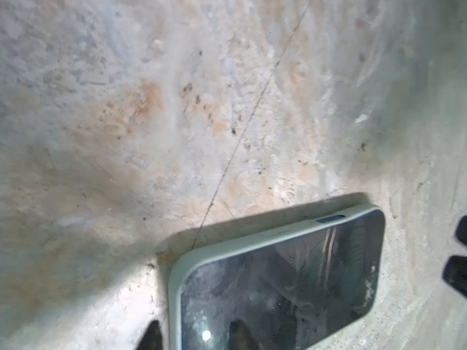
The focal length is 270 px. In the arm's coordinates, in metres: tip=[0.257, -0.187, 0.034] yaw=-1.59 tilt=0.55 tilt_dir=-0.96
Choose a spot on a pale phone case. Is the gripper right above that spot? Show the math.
Pale phone case: at (174, 306)
Going straight down, the gripper lands at: (164, 295)
Error right in the image ~ 0.004 m
Error up in the image ~ -0.004 m
Image right, in the arm's axes = (cos(yaw), sin(yaw)) = (cos(-1.59), sin(-1.59)) = (-0.019, -1.000)
Image up, in the arm's axes = (-sin(yaw), cos(yaw)) = (1.000, -0.019)
Move = error right * image right + error up * image up = 0.004 * (-0.019, -1.000) + (-0.004) * (1.000, -0.019) = (-0.004, -0.004) m
Target = tip + move = (0.257, -0.187) + (-0.004, -0.004) = (0.253, -0.191) m
Length of the move = sqrt((-0.004)**2 + (-0.004)**2) = 0.006 m
Lined up (within 0.02 m)? 0.006 < 0.02, so yes
